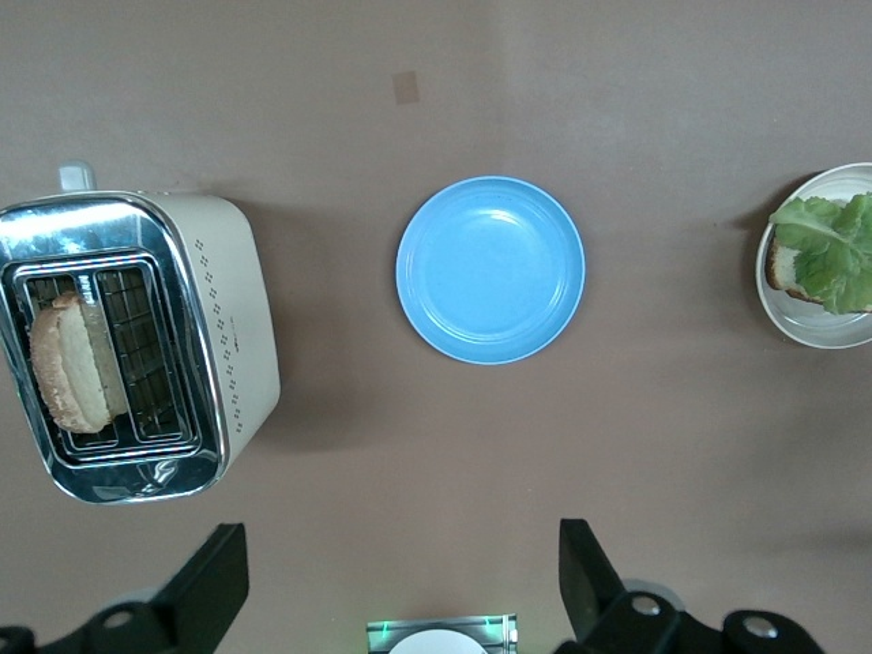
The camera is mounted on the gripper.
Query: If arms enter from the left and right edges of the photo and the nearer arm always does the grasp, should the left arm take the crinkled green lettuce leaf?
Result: no
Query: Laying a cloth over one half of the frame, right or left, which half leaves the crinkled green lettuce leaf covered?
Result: right
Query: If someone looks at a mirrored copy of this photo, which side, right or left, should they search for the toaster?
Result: right
